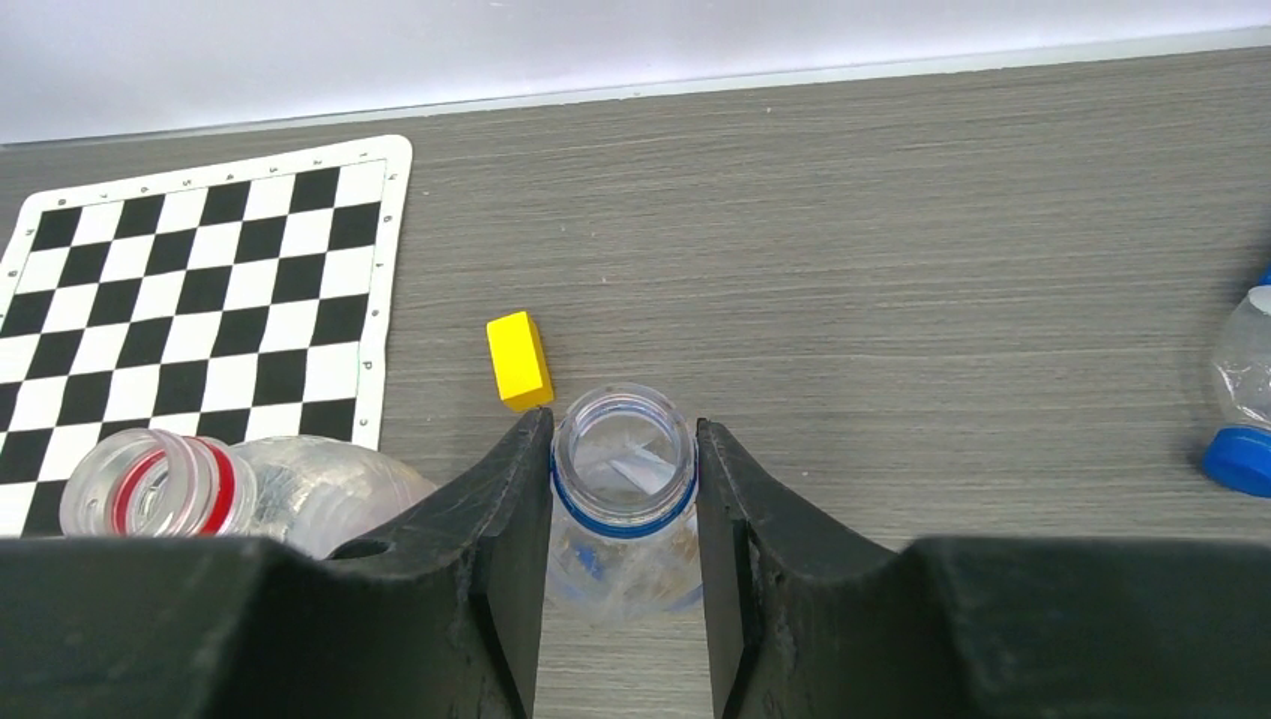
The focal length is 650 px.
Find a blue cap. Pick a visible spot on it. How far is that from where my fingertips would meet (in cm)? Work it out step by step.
Where the fingertips would meet: pixel (625, 435), depth ~ 14.9 cm
Blue cap: pixel (1237, 456), depth ~ 28.4 cm
Ahead = object depth - fingertip depth = 28.4 - 14.9 = 13.5 cm
Right of the fingertips ~ 26.8 cm
Down from the fingertips ~ 2.5 cm
Straight-line distance = sqrt(ahead**2 + right**2 + down**2) = sqrt(13.5**2 + 26.8**2 + 2.5**2) = 30.1 cm
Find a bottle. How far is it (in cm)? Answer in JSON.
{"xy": [302, 490], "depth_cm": 17.2}
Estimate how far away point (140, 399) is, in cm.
42.8
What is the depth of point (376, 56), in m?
0.460
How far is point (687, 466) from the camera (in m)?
0.135
